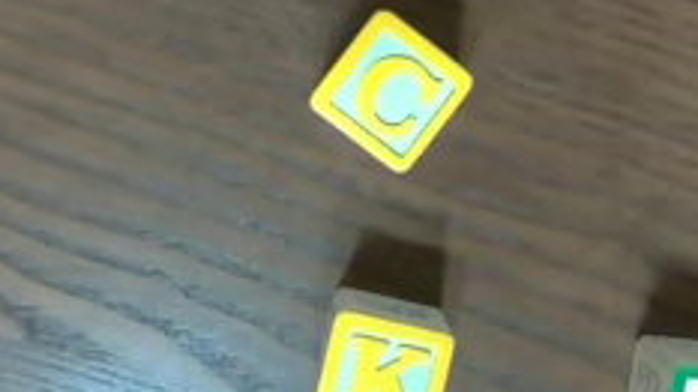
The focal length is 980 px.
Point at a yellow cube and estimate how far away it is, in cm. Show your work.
Location: (387, 97)
Edge pixels: (342, 53), (440, 128)
Apparent size = √((440 − 342)² + (128 − 53)²) = 123 px
Physical size ≈ 3.0 cm
Distance = focal length × physical size / apparent size = 980 × 3.0 / 123 = 23.9 cm
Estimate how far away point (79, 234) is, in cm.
26.8
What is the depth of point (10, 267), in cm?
26.8
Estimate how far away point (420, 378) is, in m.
0.241
